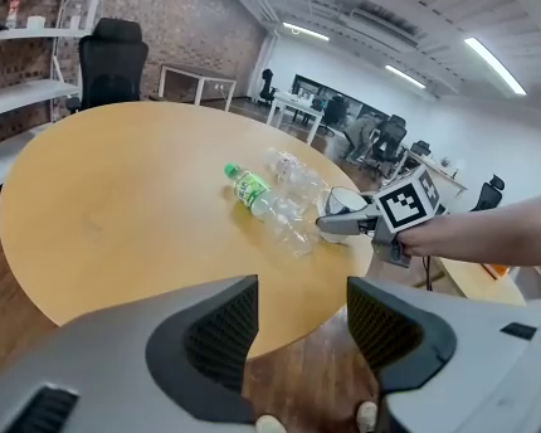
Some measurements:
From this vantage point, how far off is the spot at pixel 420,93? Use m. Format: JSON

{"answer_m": 3.68}

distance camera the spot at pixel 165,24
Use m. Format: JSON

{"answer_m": 1.68}

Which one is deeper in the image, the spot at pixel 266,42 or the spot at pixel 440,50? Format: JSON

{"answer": "spot at pixel 266,42"}

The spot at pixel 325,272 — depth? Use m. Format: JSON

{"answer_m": 0.31}

